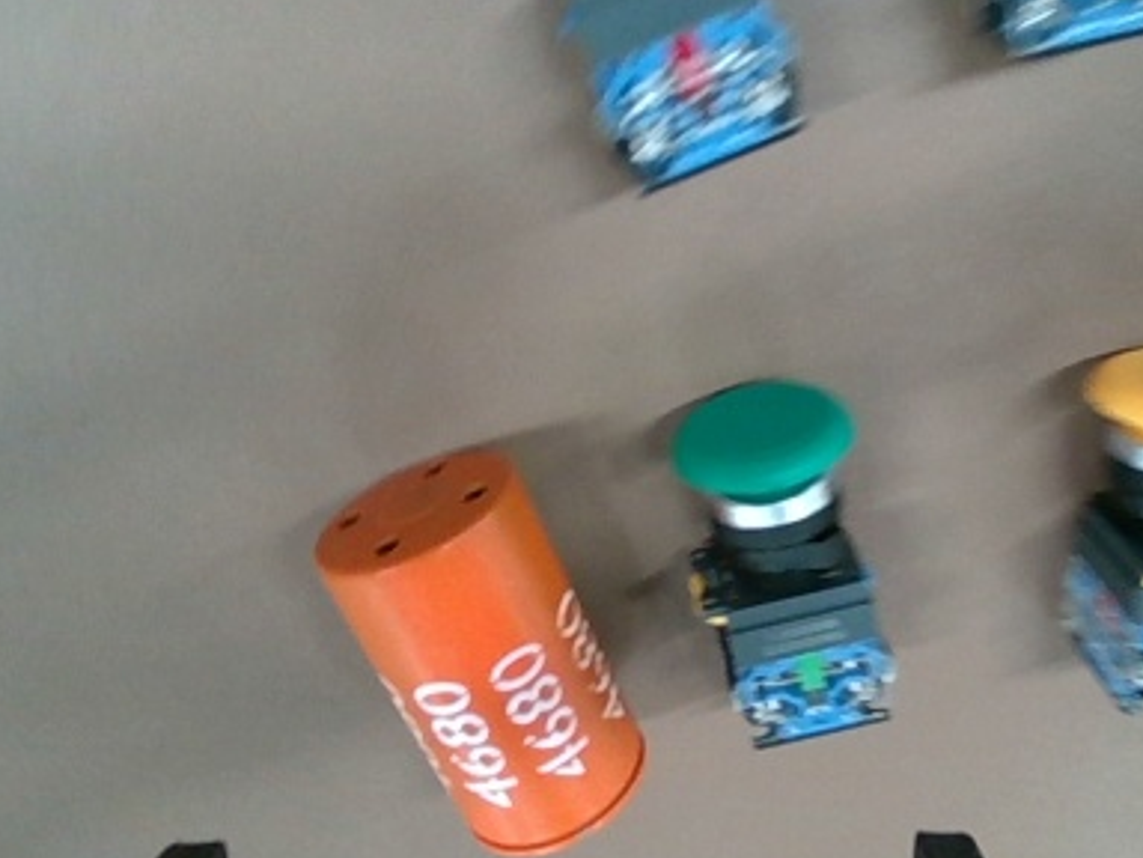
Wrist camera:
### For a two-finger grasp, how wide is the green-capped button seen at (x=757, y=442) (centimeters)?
3.7

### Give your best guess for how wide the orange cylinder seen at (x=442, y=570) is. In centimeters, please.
4.4

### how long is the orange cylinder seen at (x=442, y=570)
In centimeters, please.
8.9

